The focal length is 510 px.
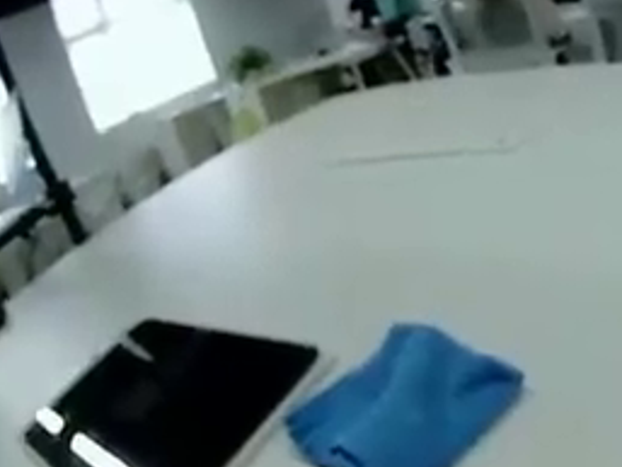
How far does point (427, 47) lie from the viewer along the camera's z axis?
395.2cm

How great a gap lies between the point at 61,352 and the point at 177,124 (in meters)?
4.355

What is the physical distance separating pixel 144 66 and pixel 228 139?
1.347 m

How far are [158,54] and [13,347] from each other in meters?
5.144

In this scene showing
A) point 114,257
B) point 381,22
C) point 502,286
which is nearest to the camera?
point 502,286

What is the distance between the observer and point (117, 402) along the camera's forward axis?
0.334m

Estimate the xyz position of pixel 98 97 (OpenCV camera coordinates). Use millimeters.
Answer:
(-2139, -1426, 4717)

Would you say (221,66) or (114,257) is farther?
(221,66)

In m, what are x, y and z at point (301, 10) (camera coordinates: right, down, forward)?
(-0.204, -2.915, 6.224)

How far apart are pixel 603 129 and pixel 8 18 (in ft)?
17.632

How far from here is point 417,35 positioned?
395.3 cm

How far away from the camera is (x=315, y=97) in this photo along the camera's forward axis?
4396 mm

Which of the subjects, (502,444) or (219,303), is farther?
(219,303)

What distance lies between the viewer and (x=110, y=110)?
478.5cm

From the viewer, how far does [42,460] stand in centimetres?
30.4

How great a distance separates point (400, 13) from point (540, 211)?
155.41 inches

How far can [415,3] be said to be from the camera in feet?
12.405

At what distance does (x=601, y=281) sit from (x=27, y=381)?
51.0 cm

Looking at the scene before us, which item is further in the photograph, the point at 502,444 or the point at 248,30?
the point at 248,30

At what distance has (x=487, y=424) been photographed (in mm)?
206

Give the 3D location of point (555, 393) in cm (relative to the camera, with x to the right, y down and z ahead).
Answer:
(11.4, 7.2, 21.0)

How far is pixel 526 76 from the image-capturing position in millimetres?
966

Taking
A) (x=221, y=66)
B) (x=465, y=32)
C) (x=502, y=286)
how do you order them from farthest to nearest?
1. (x=221, y=66)
2. (x=465, y=32)
3. (x=502, y=286)
